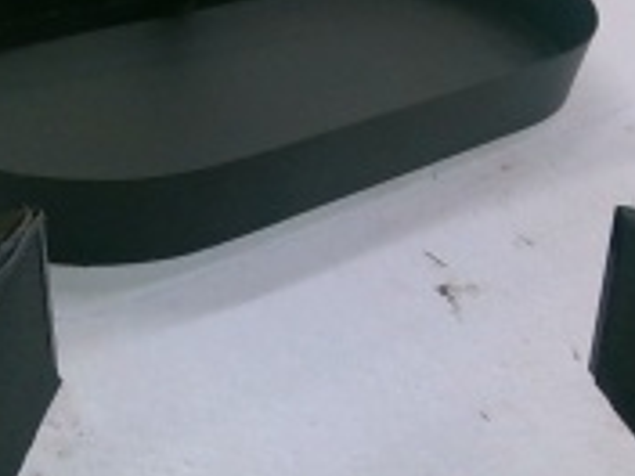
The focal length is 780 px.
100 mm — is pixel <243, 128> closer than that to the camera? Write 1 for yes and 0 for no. 0
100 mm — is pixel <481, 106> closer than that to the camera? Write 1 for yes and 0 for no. 0
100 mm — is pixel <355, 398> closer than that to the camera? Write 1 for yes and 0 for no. 0
